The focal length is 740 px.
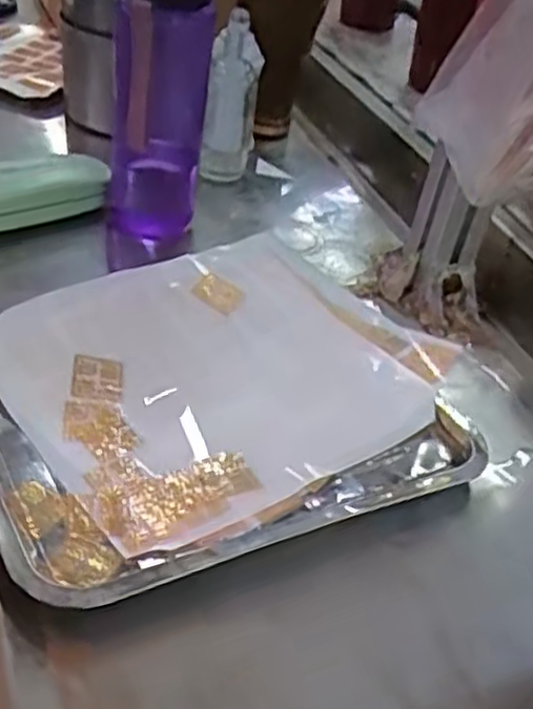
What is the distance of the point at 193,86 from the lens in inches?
24.02

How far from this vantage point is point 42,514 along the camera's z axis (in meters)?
0.393

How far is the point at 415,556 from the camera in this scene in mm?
428

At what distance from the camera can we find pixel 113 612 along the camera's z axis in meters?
0.359

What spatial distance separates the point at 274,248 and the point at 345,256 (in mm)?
86

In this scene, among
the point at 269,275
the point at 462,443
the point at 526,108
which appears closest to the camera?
the point at 526,108

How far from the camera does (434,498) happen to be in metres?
0.455

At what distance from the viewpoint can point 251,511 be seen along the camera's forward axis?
1.372ft

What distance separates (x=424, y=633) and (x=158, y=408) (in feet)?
0.699

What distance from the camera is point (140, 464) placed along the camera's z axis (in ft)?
1.466

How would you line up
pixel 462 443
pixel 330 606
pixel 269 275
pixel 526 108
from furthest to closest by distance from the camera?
pixel 269 275, pixel 462 443, pixel 526 108, pixel 330 606

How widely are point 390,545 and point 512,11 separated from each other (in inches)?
11.23

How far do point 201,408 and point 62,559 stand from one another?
5.86 inches

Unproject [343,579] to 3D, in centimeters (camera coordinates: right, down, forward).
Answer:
(4.3, 12.7, 40.5)

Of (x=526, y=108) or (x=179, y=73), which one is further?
(x=179, y=73)

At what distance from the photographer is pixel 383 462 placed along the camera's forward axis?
18.70 inches

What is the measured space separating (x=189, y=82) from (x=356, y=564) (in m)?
0.392

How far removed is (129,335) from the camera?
1.676ft

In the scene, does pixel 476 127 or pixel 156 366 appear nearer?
pixel 476 127

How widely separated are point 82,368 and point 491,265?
0.372 metres

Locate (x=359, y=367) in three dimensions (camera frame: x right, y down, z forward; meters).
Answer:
(0.065, 0.012, 0.546)

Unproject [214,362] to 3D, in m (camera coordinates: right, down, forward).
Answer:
(-0.037, 0.008, 0.524)

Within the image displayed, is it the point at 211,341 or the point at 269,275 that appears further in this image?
the point at 269,275
